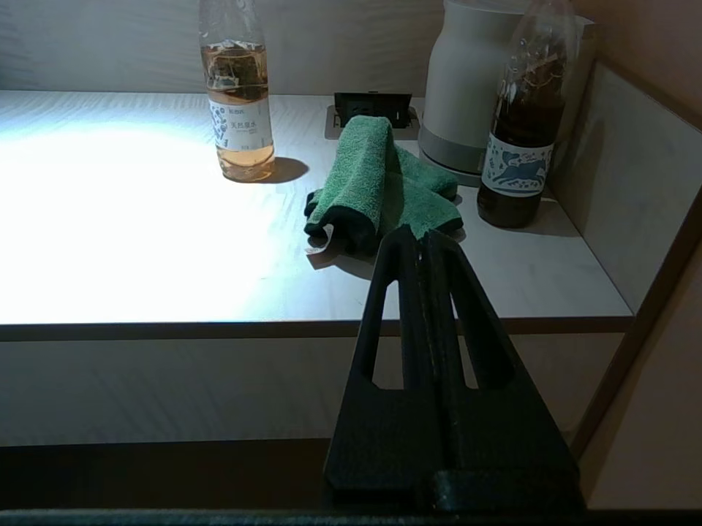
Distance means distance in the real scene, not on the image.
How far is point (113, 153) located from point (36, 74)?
0.969 ft

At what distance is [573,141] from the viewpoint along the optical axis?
46.7 centimetres

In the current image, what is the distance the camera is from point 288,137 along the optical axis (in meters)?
0.650

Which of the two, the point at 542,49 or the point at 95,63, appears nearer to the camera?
the point at 542,49

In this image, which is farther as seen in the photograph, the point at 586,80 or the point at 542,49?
the point at 586,80

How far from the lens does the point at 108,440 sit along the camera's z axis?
461 mm

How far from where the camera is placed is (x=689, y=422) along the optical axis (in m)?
0.344

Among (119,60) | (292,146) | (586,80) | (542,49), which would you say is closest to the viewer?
(542,49)

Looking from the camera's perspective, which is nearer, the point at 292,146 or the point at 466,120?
the point at 466,120

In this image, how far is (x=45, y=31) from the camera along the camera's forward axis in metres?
0.729

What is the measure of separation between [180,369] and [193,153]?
313 millimetres

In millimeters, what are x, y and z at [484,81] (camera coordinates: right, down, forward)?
(138, -187, 477)

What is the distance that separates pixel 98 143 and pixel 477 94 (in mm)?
480

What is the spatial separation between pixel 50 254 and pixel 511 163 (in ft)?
1.410

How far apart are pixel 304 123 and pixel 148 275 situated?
35.6 cm

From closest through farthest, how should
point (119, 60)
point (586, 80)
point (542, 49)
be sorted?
point (542, 49) → point (586, 80) → point (119, 60)

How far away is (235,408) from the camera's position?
1.421 feet

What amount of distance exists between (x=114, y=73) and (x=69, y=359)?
545 millimetres

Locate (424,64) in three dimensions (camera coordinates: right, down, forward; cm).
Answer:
(11.8, -31.8, 74.7)

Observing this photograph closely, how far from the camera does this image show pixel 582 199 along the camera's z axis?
453 millimetres

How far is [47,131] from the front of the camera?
2.163 ft

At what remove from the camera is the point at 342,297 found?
1.309ft

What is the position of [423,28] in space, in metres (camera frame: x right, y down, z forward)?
(0.112, -0.360, 0.716)
